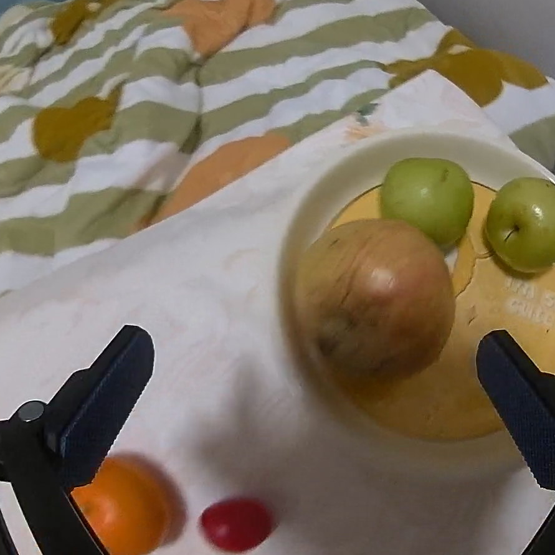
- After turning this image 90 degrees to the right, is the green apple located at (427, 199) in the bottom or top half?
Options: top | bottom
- bottom
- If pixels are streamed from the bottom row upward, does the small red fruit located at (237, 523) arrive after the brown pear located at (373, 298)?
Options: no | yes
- no
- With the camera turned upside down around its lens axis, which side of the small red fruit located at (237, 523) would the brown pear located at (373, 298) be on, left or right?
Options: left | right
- left
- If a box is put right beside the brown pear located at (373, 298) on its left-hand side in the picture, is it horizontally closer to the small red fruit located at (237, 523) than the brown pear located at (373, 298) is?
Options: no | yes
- yes
